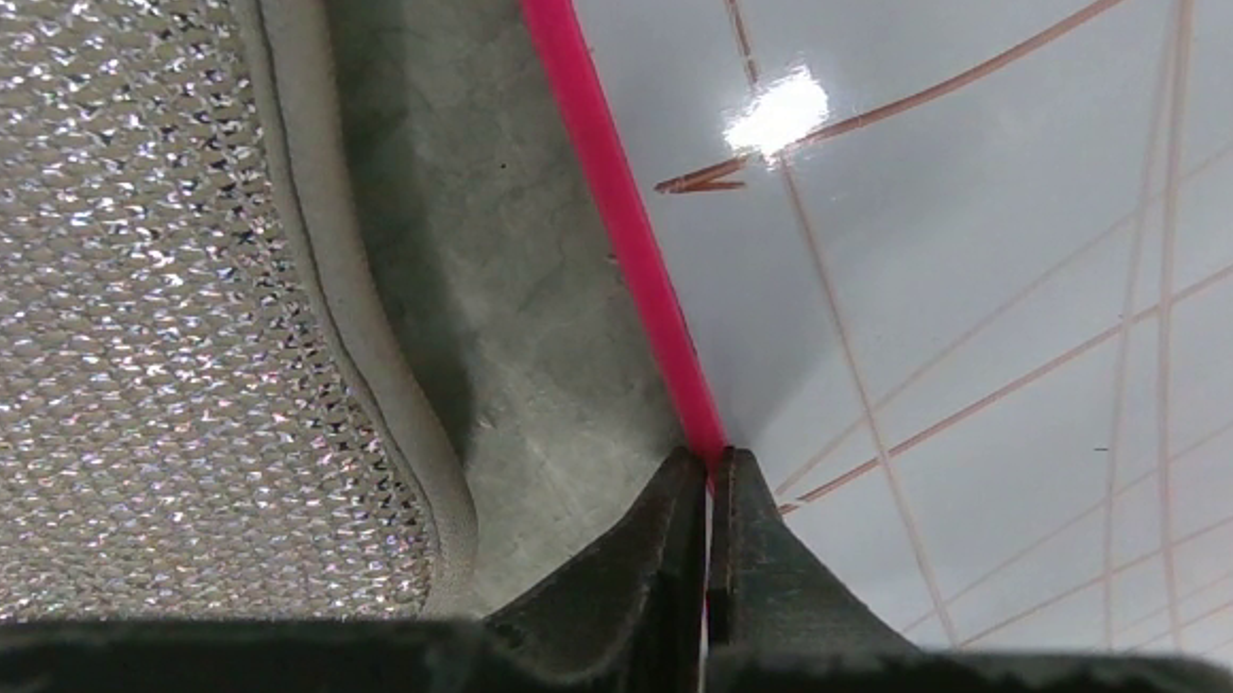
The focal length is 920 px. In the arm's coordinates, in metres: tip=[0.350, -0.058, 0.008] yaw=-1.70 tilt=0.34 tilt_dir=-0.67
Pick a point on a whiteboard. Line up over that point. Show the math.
Whiteboard: pixel (1170, 264)
Where the gripper would land: (709, 447)
Offset right in the image ≈ 0.074 m
Offset up in the image ≈ 0.029 m
Image right, in the arm's axes = (cos(yaw), sin(yaw)) = (cos(-1.70), sin(-1.70)) = (-0.129, -0.992)
Image up, in the arm's axes = (-sin(yaw), cos(yaw)) = (0.992, -0.129)
Move = offset right · image right + offset up · image up = 0.074 · (-0.129, -0.992) + 0.029 · (0.992, -0.129) = (0.019, -0.077) m
Target = tip + move = (0.350, -0.058) + (0.019, -0.077) = (0.369, -0.135) m
Length of the move = √(0.019² + (-0.077)²) = 0.079 m
Already lined up (within 0.02 m)? 0.079 ≥ 0.02, so no
